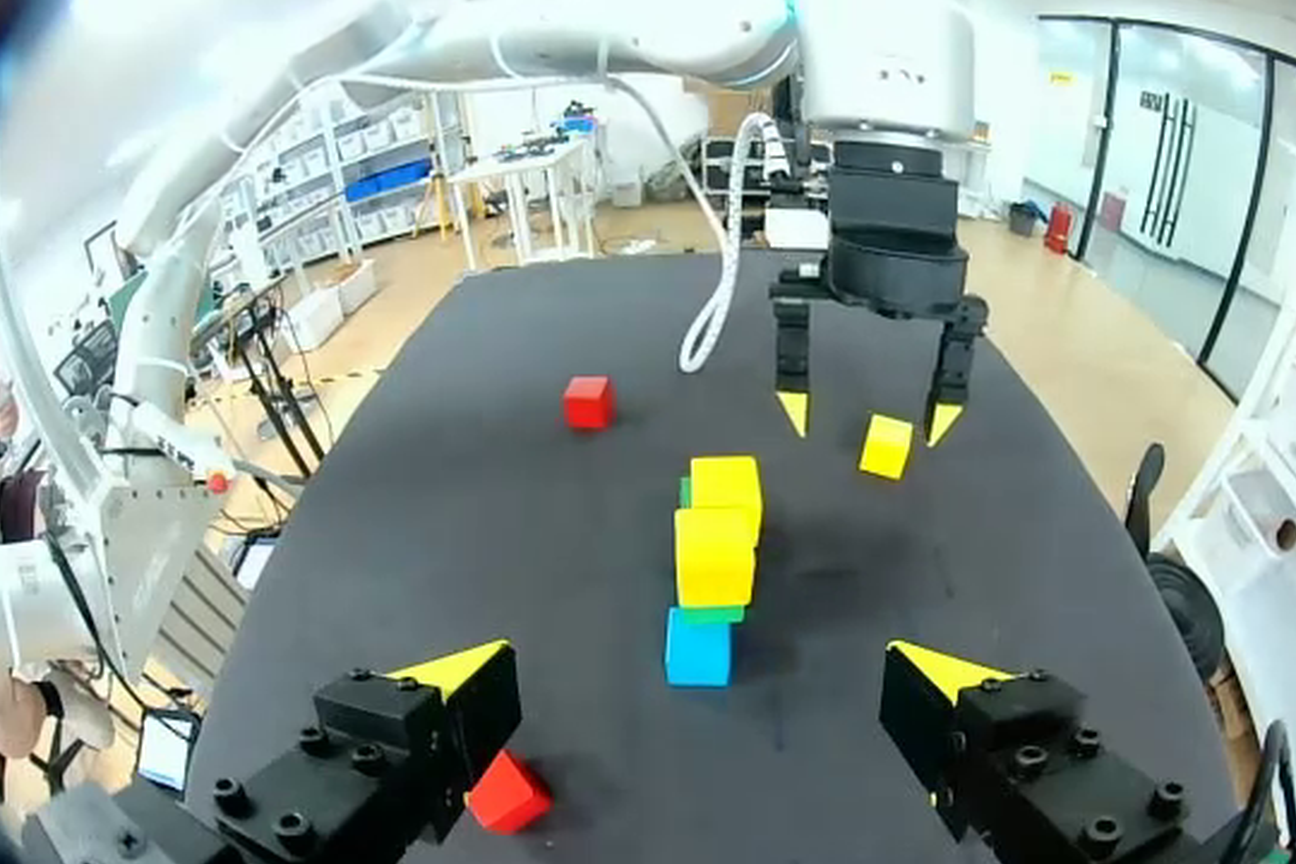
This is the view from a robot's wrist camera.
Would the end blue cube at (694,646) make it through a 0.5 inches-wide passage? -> Nope.
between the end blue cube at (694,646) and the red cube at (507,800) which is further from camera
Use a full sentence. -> Of the end blue cube at (694,646) and the red cube at (507,800), the one with the larger depth is the end blue cube.
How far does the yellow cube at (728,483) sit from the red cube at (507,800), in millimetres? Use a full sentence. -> The distance from the red cube at (507,800) to the yellow cube at (728,483) is 171 millimetres.
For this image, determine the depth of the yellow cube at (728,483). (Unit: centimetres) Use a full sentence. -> Seen from the camera, the yellow cube at (728,483) lies at a depth of 22.1 centimetres.
